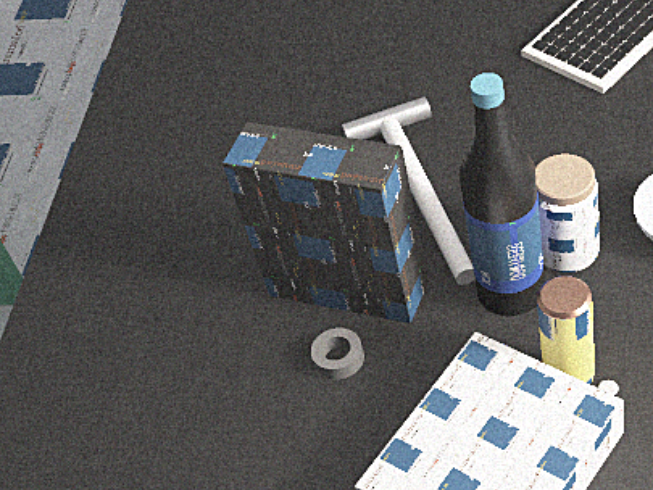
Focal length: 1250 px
Q: distance between the jar at pixel (568,211) and the keyboard at pixel (629,10)?
[A] 2.3 feet
[B] 1.5 feet
Answer: [B] 1.5 feet
Range to the keyboard at pixel (629,10)?
[A] 5.3 feet
[B] 3.0 feet
Answer: [A] 5.3 feet
please estimate depth for the surface at (94,323)
[A] 6.9 feet
[B] 4.8 feet
Answer: [B] 4.8 feet
Give the depth of the box at pixel (492,463) relative to the camera.
[A] 3.8 feet
[B] 7.0 feet
Answer: [A] 3.8 feet
Estimate the depth separation of the surface at (429,242) relative to the surface at (516,366).
[A] 1.0 feet
[B] 0.7 feet
Answer: [B] 0.7 feet
Give an estimate of the distance between the box at pixel (492,463) and the surface at (624,281).
[A] 1.0 feet
[B] 0.5 feet
[C] 4.8 feet
[D] 2.2 feet
Answer: [A] 1.0 feet
From where the camera is, is the surface at (281,166) the more distant one compared to the surface at (579,128)?
[A] No
[B] Yes
Answer: [A] No
